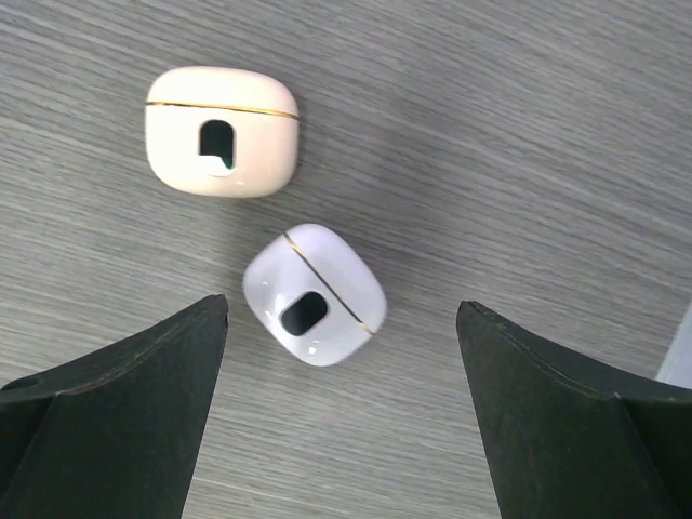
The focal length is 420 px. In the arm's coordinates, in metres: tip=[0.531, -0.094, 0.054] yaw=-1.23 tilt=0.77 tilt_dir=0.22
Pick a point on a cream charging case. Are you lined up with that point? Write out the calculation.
Cream charging case: pixel (220, 124)
Where the gripper would land if lowered straight down: (337, 305)
Offset right in the picture: about -0.041 m
Offset up in the picture: about 0.063 m
Picture right, in the arm's axes = (cos(yaw), sin(yaw)) = (cos(-1.23), sin(-1.23)) = (0.334, -0.942)
Picture up, in the arm's axes = (-sin(yaw), cos(yaw)) = (0.942, 0.334)
Move = offset right * picture right + offset up * picture up = -0.041 * (0.334, -0.942) + 0.063 * (0.942, 0.334) = (0.046, 0.060) m
Goal = tip + move = (0.531, -0.094) + (0.046, 0.060) = (0.577, -0.034) m
Distance to move = sqrt(0.046^2 + 0.060^2) = 0.076 m
Lined up (within 0.02 m)? 0.076 >= 0.02, so no
